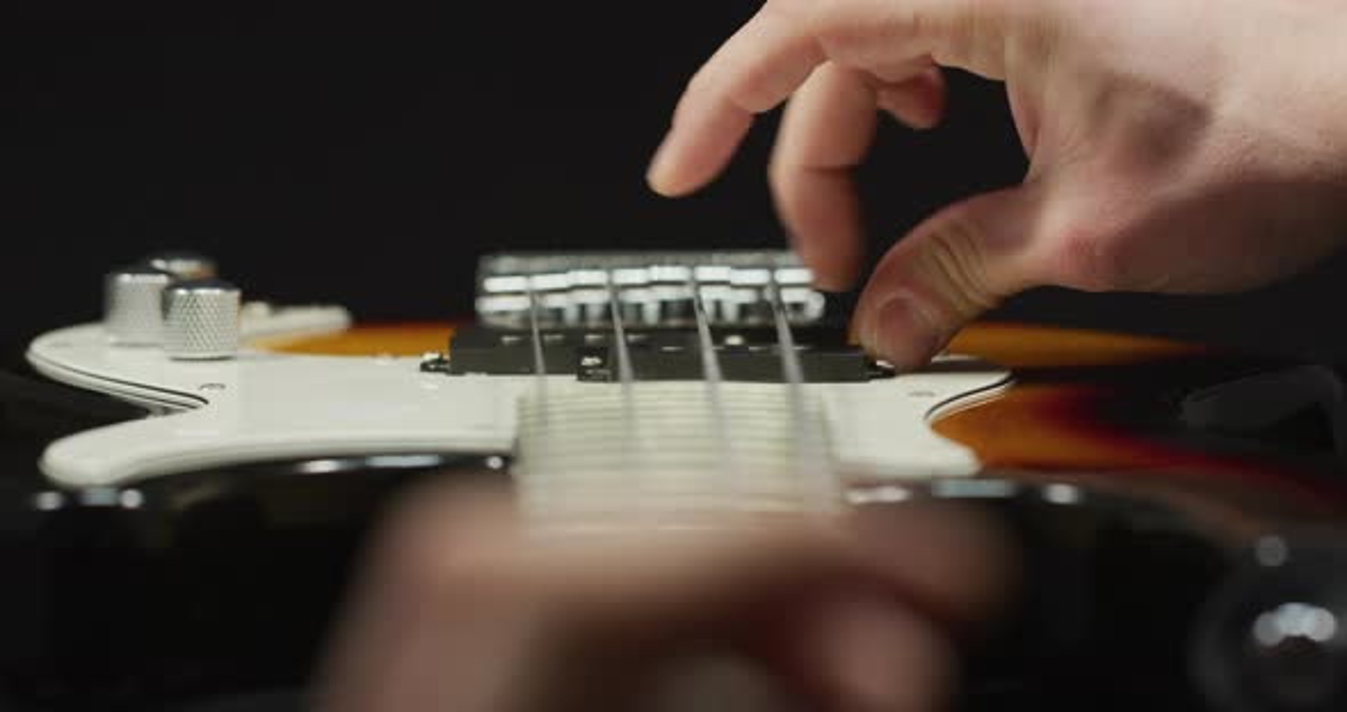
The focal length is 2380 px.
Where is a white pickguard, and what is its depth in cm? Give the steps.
Position in the image: (412, 411)
Edges: (28, 357), (1001, 384)
Size in pixels = √((1001 - 28)² + (384 - 357)²) = 973 px
Physical size ≈ 23.5 cm
Distance from the camera = focal length · physical size / size in pixels = 2380 · 23.5 / 973 = 57.5 cm
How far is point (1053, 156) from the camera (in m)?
0.635
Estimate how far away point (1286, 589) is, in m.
0.442
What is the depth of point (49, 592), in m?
0.490
